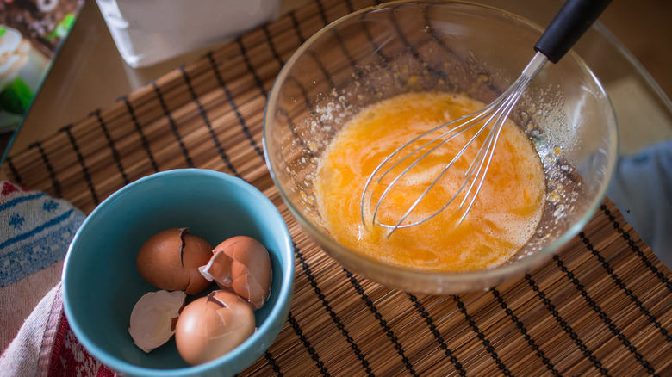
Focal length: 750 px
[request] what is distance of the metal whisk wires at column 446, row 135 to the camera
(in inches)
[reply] I'd estimate 18.1 in.
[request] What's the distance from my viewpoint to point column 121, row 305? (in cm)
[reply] Looks like 40.9 cm.
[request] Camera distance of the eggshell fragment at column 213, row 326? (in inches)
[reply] It's roughly 14.6 in from the lens.
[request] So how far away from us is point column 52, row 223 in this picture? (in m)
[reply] The depth is 0.441 m.
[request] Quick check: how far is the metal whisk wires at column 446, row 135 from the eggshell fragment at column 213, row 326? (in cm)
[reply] Straight line: 18.5 cm.
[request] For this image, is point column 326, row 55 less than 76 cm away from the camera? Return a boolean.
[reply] True
